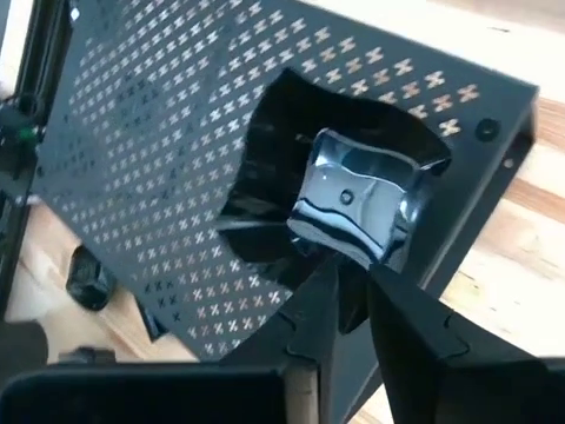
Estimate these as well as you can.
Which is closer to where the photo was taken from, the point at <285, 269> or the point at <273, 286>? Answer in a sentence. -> The point at <285, 269> is closer.
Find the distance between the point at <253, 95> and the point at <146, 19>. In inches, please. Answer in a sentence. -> They're about 4.3 in apart.
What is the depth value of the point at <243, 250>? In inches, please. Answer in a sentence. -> I'd estimate 7.1 in.
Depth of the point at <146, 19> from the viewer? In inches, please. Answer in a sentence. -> It's about 10.4 in away.
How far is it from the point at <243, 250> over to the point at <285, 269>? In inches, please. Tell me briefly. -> approx 0.9 in
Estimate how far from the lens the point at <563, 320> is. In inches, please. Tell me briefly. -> Depth: 9.5 in.
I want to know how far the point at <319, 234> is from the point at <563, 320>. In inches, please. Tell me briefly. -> roughly 7.8 in
